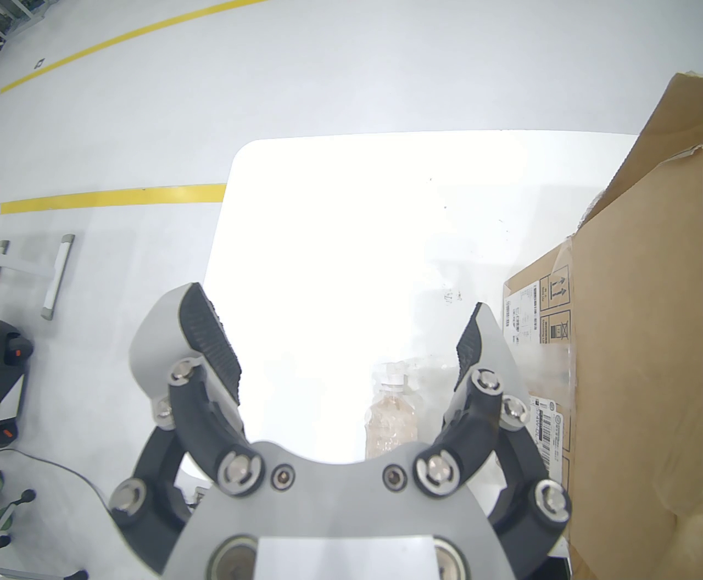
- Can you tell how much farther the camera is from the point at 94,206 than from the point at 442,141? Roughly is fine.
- 96 cm
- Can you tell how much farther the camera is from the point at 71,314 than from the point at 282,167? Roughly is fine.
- 79 cm
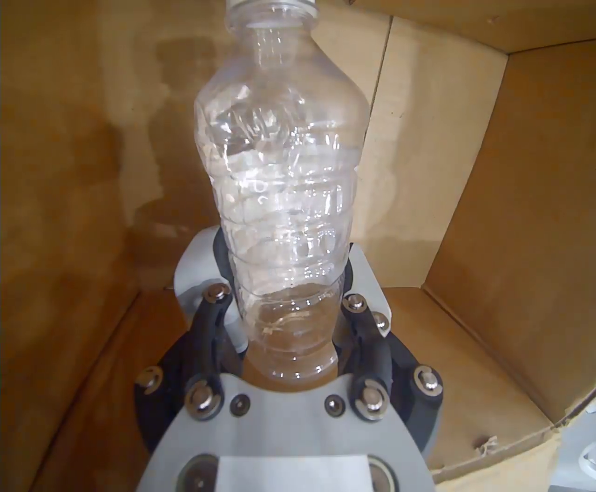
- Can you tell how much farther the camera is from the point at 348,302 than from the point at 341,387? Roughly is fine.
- 3 cm
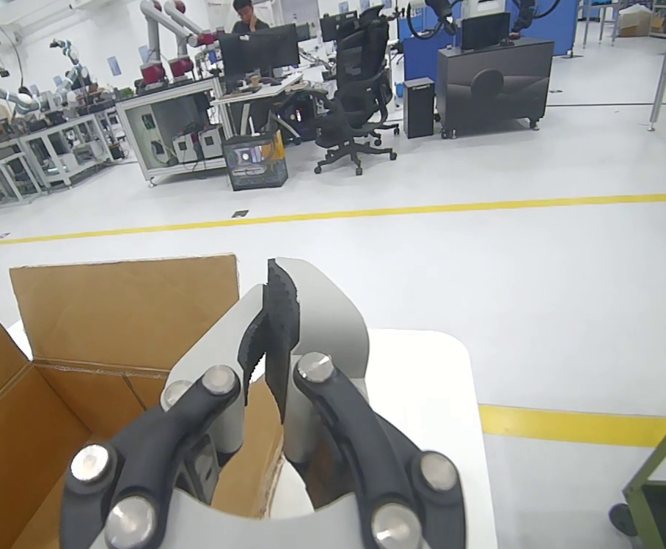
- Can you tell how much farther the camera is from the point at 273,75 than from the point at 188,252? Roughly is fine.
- 125 cm
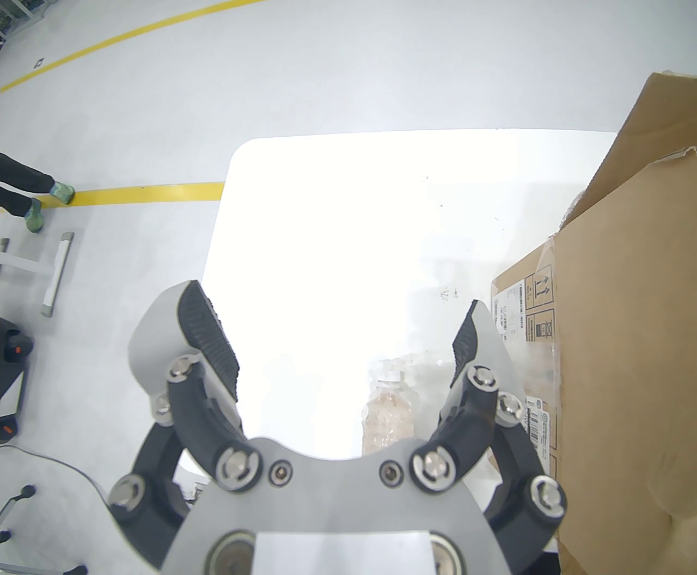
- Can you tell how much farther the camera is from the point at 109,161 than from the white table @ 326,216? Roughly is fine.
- 103 cm
